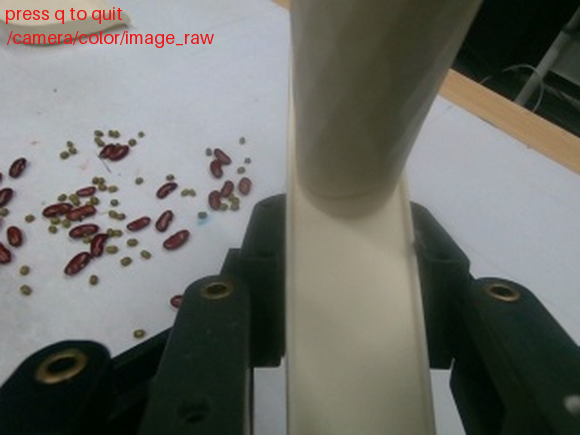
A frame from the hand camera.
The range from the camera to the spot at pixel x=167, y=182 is 10.8 in.
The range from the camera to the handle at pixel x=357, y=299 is 3.1 in.
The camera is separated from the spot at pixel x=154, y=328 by 8.3 in.
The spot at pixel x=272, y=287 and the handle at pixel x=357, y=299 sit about 0.7 in from each other.
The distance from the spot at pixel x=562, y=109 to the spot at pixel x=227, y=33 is 68.6 in.
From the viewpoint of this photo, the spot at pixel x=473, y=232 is 11.0 in away.
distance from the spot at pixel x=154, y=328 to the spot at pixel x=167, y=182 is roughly 4.2 in
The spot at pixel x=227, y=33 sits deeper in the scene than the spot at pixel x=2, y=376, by 8.8 in.
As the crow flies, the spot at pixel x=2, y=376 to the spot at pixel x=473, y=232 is 11.4 in.
